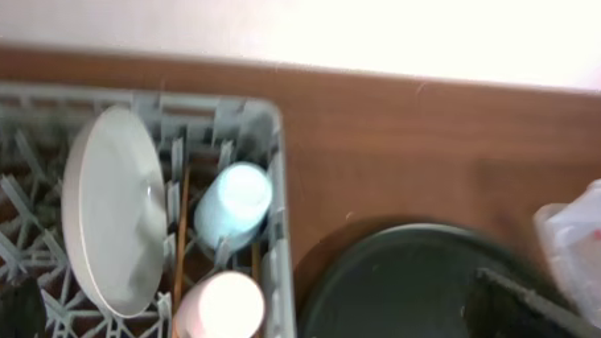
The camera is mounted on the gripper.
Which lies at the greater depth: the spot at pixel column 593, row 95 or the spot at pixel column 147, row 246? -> spot at pixel column 593, row 95
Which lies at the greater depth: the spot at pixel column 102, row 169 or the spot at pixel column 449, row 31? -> spot at pixel column 449, row 31
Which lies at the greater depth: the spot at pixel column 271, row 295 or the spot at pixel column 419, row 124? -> spot at pixel column 419, row 124
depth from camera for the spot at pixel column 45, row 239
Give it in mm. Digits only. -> 414
